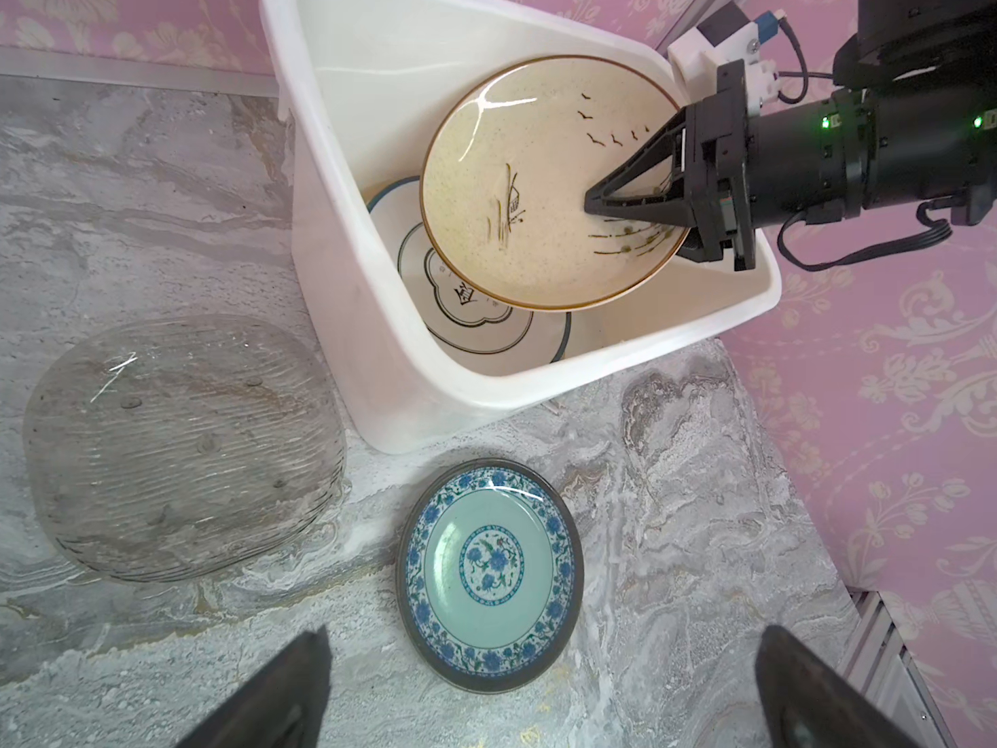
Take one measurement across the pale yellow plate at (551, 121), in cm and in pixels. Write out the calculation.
True span ≈ 16.9 cm
Opposite edges: (541, 58), (561, 310)
Span in pixels = √((561 - 541)² + (310 - 58)²) = 253 px
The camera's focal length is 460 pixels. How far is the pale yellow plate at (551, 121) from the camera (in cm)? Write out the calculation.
Depth = focal length · true span / span in pixels = 460 · 16.9 / 253 = 30.7 cm
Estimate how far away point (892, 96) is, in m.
0.218
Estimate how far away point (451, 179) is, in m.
0.310
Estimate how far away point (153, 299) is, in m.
0.293
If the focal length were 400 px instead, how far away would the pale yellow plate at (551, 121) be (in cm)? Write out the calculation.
Depth = focal length · true span / span in pixels = 400 · 16.9 / 253 = 26.7 cm
